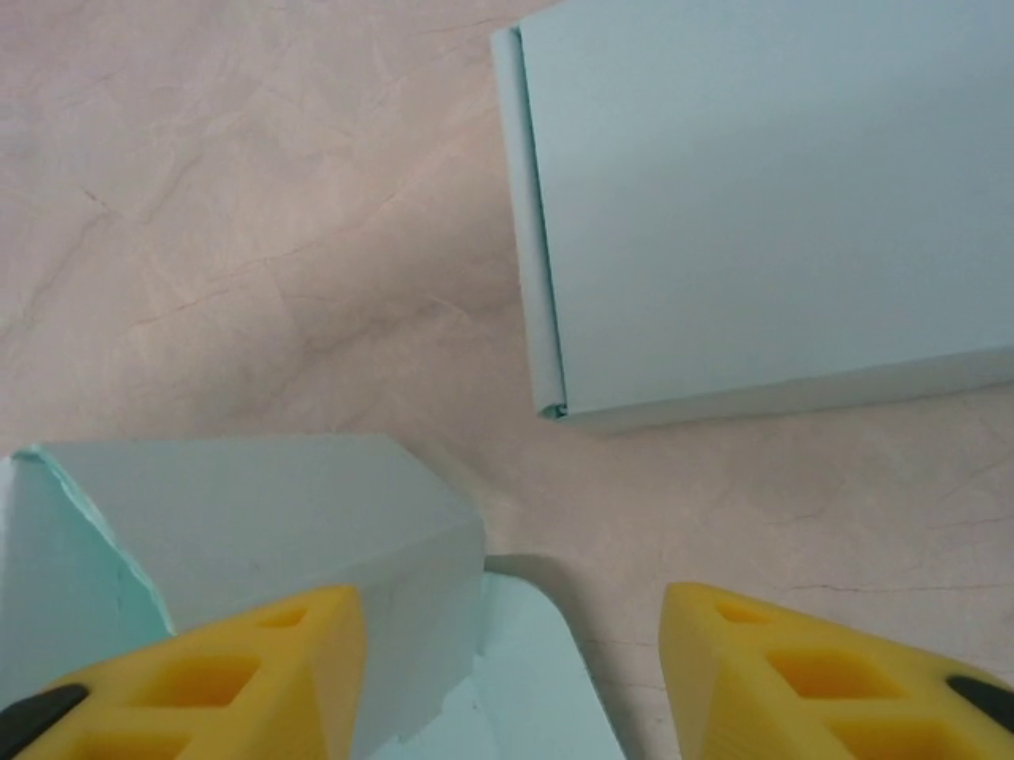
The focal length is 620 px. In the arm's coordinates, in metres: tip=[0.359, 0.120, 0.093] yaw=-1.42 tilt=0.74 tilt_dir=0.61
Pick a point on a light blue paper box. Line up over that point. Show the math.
Light blue paper box: pixel (762, 190)
Spot straight below the gripper: (623, 563)
Error right in the picture ≈ 0.041 m
Error up in the picture ≈ 0.079 m
Picture right, in the arm's axes = (cos(yaw), sin(yaw)) = (cos(-1.42), sin(-1.42)) = (0.150, -0.989)
Picture up, in the arm's axes = (-sin(yaw), cos(yaw)) = (0.989, 0.150)
Move = error right * picture right + error up * picture up = 0.041 * (0.150, -0.989) + 0.079 * (0.989, 0.150) = (0.084, -0.029) m
Goal = tip + move = (0.359, 0.120) + (0.084, -0.029) = (0.443, 0.091) m
Distance to move = sqrt(0.084^2 + (-0.029)^2) = 0.089 m
Already lined up (within 0.02 m)? 0.089 >= 0.02, so no
